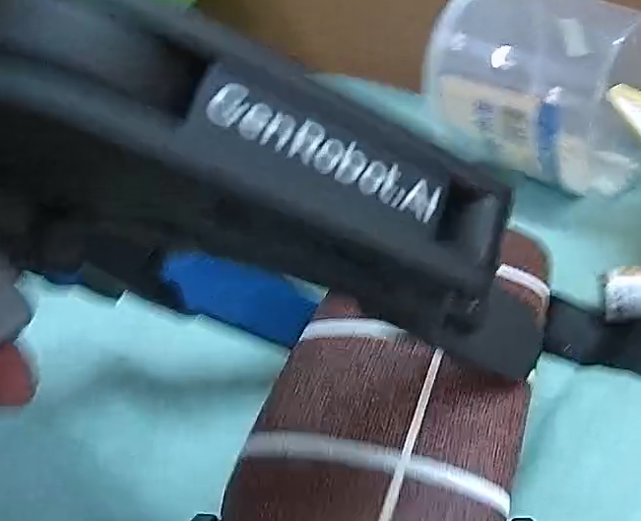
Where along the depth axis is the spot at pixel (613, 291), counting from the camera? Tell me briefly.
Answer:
The depth at the spot at pixel (613, 291) is 20.5 cm.
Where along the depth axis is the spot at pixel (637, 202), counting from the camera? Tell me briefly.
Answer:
The depth at the spot at pixel (637, 202) is 28.6 cm.
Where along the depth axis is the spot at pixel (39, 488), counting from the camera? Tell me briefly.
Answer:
The depth at the spot at pixel (39, 488) is 18.3 cm.
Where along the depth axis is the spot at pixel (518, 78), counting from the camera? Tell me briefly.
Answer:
The depth at the spot at pixel (518, 78) is 25.7 cm.
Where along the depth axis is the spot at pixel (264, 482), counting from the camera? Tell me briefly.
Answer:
The depth at the spot at pixel (264, 482) is 12.5 cm.
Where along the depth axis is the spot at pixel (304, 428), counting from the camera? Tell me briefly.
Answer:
The depth at the spot at pixel (304, 428) is 13.1 cm.
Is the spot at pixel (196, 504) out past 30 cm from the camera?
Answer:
No
